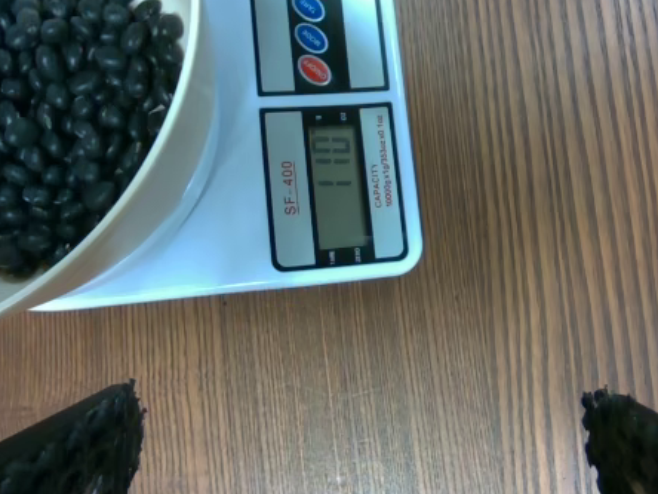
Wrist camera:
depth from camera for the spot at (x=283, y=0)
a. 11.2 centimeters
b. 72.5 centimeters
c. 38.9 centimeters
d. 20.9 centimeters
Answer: d
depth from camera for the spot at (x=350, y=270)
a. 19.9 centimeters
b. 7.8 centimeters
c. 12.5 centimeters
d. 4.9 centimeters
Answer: a
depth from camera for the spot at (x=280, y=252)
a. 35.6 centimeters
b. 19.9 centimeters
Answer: b
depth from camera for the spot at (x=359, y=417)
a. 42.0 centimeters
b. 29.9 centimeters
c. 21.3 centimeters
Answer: c
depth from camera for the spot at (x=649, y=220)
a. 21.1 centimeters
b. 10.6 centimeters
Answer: a
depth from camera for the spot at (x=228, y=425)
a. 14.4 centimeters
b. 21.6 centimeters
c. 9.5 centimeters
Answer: b
